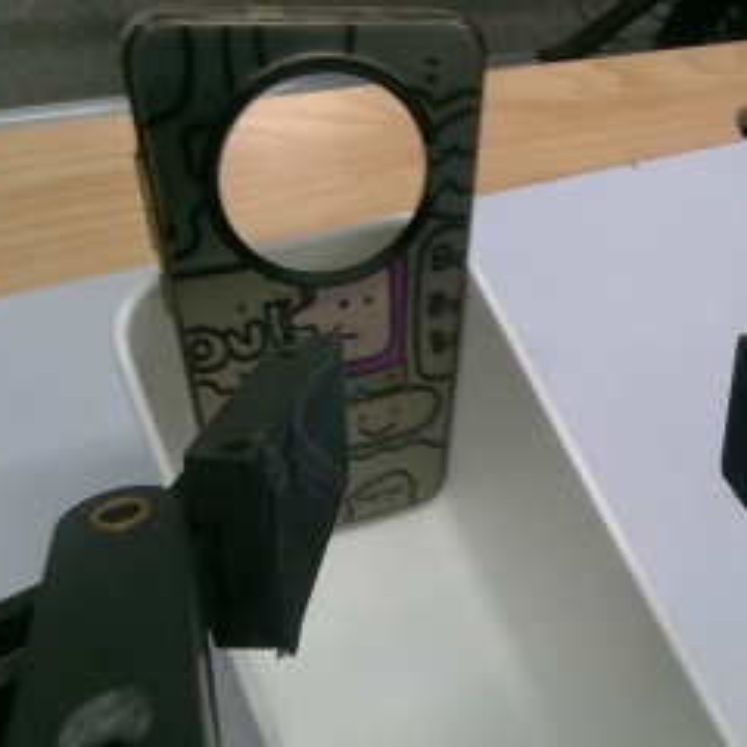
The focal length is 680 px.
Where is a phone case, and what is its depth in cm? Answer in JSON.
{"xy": [200, 60], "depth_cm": 13.4}
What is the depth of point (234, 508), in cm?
7.2
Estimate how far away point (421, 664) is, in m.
0.23
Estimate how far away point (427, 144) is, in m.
0.16
